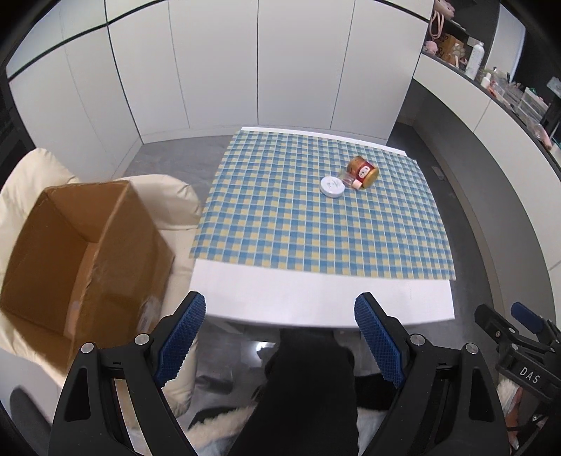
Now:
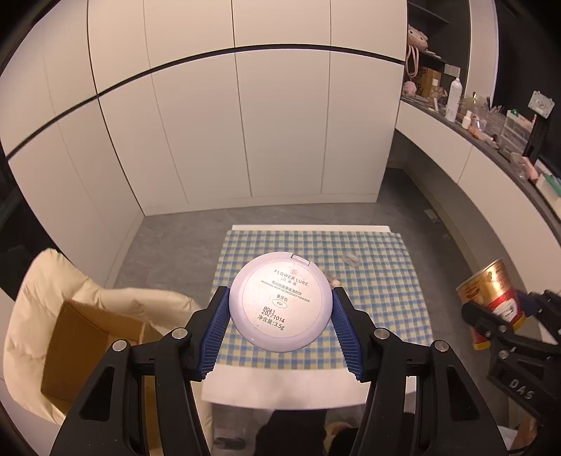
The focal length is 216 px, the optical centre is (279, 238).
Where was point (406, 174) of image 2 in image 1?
[416, 132]
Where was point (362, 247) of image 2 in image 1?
[380, 161]
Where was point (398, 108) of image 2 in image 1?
[417, 60]
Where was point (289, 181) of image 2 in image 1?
[298, 112]
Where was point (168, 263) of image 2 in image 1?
hidden
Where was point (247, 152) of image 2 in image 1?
[258, 78]
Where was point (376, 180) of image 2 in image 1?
[387, 126]
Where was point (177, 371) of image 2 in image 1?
on the gripper
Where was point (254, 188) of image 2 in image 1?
[261, 115]
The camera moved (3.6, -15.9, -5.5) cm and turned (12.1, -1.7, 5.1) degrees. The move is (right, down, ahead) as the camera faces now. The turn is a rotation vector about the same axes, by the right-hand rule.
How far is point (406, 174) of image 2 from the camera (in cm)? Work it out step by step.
Same point in image 1: (416, 132)
Lens distortion: too large to triangulate
Depth by eye ≈ 180.1 cm
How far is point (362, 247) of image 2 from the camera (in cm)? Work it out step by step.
Same point in image 1: (380, 161)
Lens distortion: too large to triangulate
Depth by eye ≈ 64.4 cm
